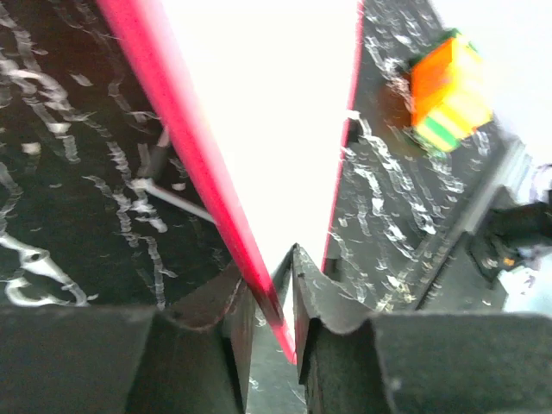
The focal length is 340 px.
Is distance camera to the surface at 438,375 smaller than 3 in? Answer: yes
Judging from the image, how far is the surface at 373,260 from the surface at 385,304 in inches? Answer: 2
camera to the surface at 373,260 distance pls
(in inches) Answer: 13
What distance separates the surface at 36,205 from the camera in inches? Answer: 8
